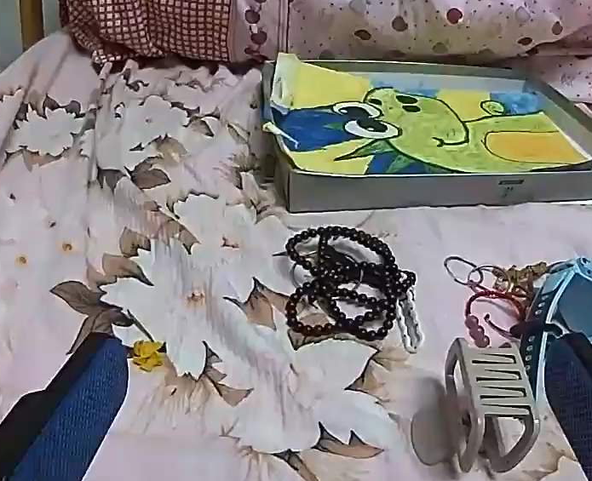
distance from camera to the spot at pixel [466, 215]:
39.6 centimeters
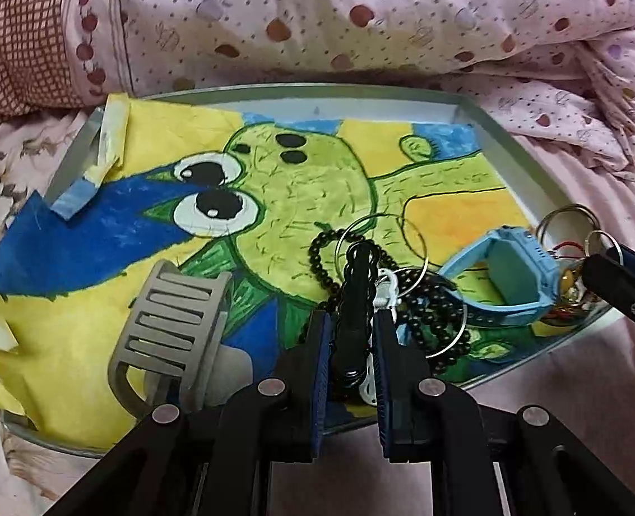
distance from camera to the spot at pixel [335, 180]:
23.7 centimeters
